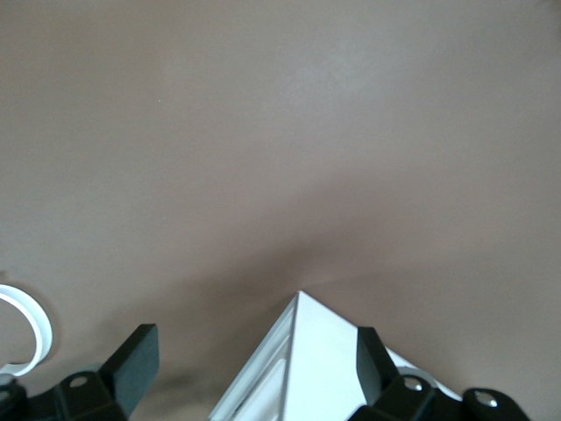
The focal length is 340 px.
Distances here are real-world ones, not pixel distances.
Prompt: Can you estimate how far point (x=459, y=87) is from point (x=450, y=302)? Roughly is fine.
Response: 29 centimeters

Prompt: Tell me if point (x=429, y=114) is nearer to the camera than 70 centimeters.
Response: Yes

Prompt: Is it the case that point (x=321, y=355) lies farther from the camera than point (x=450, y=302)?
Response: No

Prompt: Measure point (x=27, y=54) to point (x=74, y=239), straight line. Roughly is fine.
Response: 27 centimeters

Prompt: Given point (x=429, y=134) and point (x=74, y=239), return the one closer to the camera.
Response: Point (x=429, y=134)

